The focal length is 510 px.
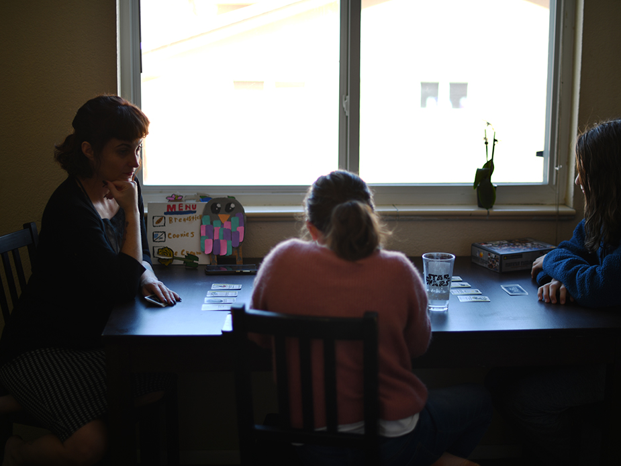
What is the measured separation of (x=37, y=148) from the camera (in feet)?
6.40

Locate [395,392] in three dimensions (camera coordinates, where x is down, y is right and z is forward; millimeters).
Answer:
(339, 181, 1077)

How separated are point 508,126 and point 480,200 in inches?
14.6

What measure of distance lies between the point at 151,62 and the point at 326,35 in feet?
2.38

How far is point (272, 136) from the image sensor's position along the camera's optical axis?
7.08ft

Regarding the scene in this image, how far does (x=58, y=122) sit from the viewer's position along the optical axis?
1947mm

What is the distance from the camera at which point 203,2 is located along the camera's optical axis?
2076 millimetres

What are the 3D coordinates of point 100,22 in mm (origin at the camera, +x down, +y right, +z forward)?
(-786, -784, 1927)

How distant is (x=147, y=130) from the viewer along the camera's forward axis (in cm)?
163

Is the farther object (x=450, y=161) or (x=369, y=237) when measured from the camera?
(x=450, y=161)

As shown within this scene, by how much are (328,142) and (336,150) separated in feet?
0.14

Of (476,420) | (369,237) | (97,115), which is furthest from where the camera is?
(97,115)

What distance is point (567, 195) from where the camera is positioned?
7.05ft

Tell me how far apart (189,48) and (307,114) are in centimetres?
55

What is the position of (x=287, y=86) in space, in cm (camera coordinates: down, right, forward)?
(-61, -10, 213)

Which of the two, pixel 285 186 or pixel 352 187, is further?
pixel 285 186

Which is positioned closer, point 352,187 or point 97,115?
point 352,187

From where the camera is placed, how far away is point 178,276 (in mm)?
1782

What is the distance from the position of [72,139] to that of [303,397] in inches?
43.4

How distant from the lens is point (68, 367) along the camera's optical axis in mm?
1370

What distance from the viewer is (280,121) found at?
2.15m

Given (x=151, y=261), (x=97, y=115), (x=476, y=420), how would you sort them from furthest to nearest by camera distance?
(x=151, y=261), (x=97, y=115), (x=476, y=420)

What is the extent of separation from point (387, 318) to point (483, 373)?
3.93 feet
